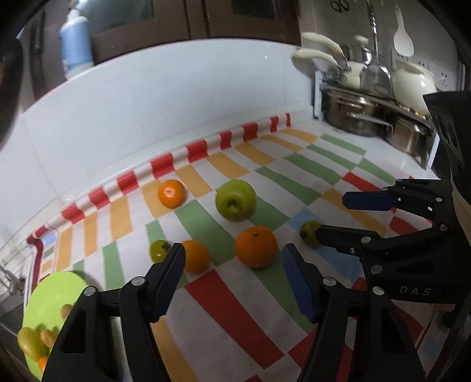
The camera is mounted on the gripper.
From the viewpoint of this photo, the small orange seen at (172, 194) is 23.9cm away.
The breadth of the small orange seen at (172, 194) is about 4.0cm.
